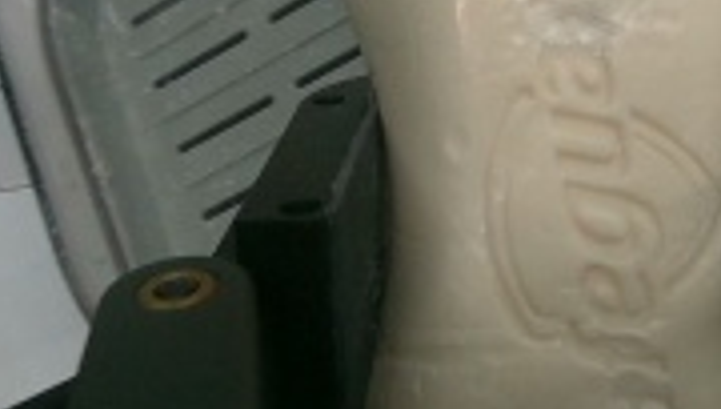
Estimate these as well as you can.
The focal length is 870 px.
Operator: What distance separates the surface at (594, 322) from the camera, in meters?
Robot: 0.074 m.
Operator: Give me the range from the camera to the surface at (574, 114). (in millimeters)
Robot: 75 mm.
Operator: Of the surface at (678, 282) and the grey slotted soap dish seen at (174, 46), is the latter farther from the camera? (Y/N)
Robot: Y.
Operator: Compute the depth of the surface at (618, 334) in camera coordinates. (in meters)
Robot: 0.073 m.
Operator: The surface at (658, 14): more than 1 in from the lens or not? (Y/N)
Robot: Y.
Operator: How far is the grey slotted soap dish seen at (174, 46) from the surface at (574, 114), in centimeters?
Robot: 12.7 cm.
